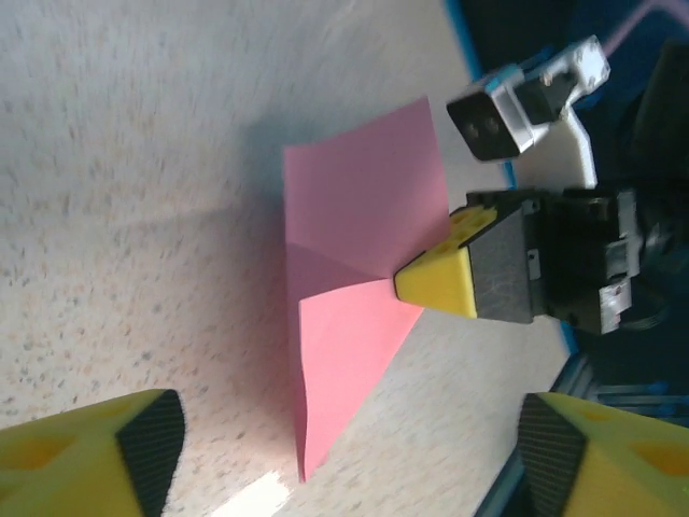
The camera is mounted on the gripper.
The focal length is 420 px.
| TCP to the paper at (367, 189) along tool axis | 15.0 cm |
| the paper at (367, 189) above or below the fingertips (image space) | above |
